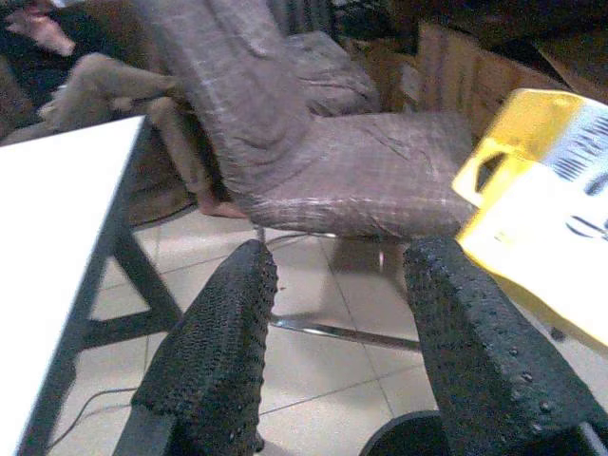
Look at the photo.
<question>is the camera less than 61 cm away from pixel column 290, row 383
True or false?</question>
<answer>false</answer>
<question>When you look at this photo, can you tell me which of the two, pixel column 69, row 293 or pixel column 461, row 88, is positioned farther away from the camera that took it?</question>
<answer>pixel column 461, row 88</answer>
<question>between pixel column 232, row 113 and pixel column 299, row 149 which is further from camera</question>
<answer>pixel column 299, row 149</answer>
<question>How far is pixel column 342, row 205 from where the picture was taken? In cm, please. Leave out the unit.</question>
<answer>71.8</answer>
